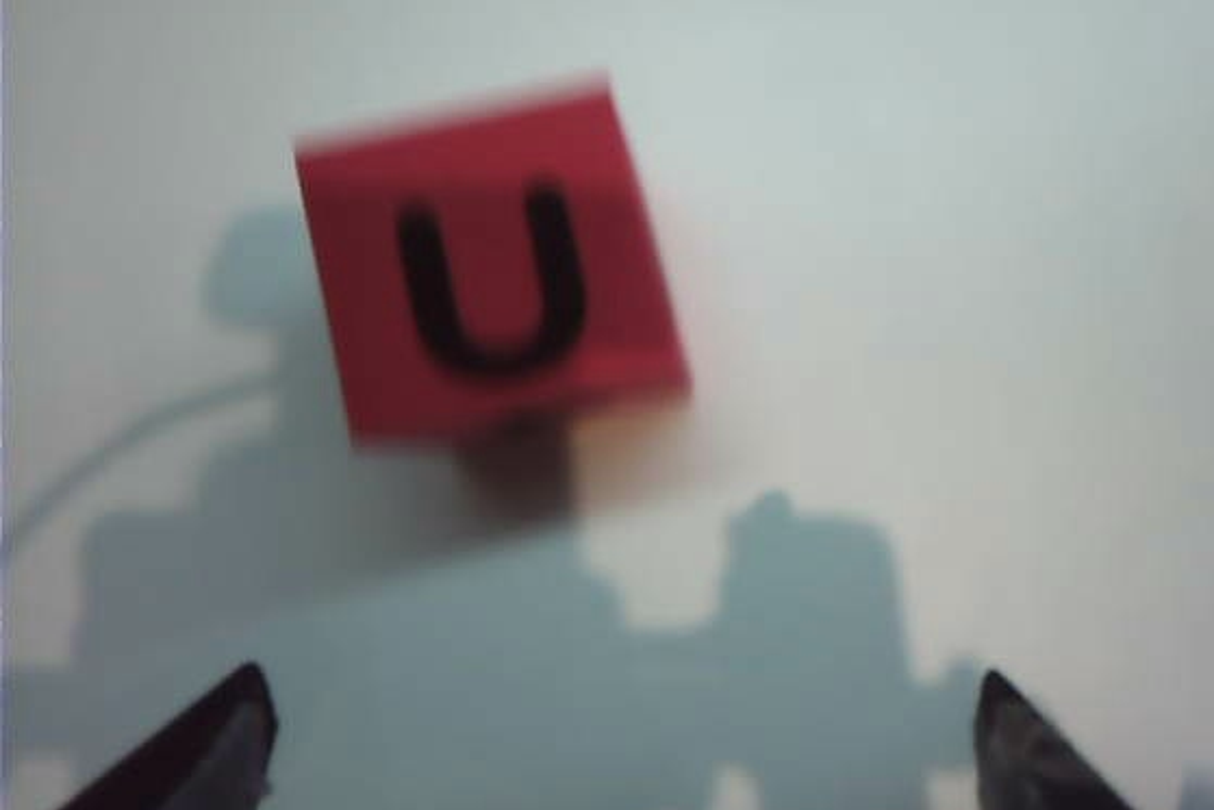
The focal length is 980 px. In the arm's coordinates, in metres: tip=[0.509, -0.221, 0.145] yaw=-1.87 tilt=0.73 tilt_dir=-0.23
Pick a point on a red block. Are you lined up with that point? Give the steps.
Red block: at (485, 248)
Going straight down, the gripper lands at: (691, 619)
Gap right in the image: about -0.029 m
Gap up in the image: about 0.058 m
Image right, in the arm's axes = (cos(yaw), sin(yaw)) = (cos(-1.87), sin(-1.87)) = (-0.295, -0.956)
Image up, in the arm's axes = (-sin(yaw), cos(yaw)) = (0.956, -0.295)
Move = gap right * image right + gap up * image up = -0.029 * (-0.295, -0.956) + 0.058 * (0.956, -0.295) = (0.064, 0.011) m
New position = tip + move = (0.509, -0.221) + (0.064, 0.011) = (0.573, -0.210) m
Distance to move = sqrt(0.064^2 + 0.011^2) = 0.065 m
Lined up (within 0.02 m)? 0.065 >= 0.02, so no
